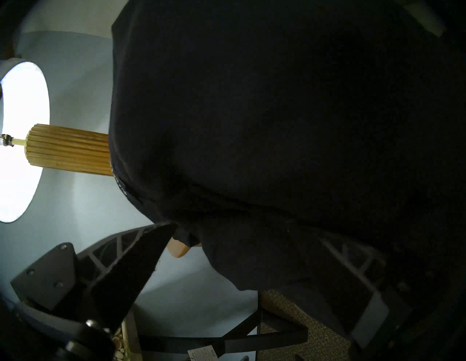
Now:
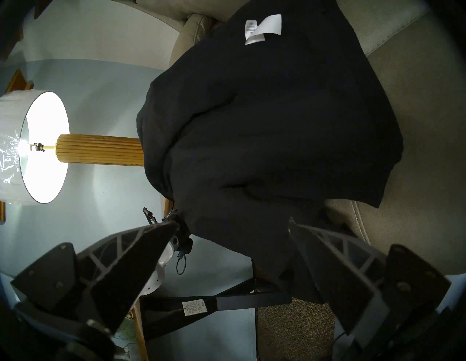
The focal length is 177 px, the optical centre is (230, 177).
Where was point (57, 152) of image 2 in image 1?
[28, 151]
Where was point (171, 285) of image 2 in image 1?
[165, 321]
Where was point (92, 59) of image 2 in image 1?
[89, 36]
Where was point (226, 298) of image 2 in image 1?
[236, 341]
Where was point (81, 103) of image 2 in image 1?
[68, 86]
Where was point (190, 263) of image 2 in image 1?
[189, 297]
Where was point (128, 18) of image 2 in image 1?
out of view
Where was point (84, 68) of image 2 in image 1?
[79, 44]
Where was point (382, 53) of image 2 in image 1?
out of view
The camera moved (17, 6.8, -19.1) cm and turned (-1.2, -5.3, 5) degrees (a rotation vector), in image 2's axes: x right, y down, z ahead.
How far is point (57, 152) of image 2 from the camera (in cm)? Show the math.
Same point in image 1: (28, 151)
Lens distortion: too large to triangulate
Estimated depth ≈ 56.7 cm
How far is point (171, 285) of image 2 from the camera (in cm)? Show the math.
Same point in image 1: (165, 321)
Lens distortion: too large to triangulate
Estimated depth ≈ 97.2 cm
